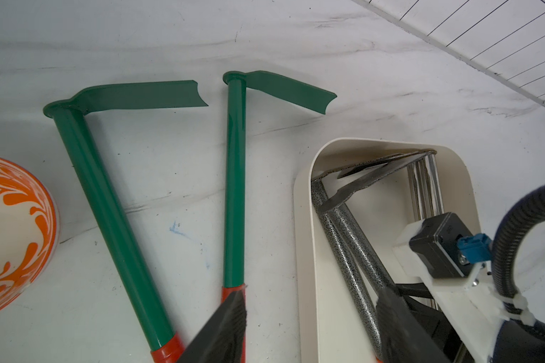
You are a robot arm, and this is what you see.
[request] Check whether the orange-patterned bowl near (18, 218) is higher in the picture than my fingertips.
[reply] Yes.
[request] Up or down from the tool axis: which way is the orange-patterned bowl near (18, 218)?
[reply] Down.
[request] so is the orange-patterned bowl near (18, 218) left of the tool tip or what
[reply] Yes.
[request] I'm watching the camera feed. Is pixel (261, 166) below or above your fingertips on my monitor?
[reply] Above.
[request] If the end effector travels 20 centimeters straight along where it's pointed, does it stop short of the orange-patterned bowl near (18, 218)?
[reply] No.
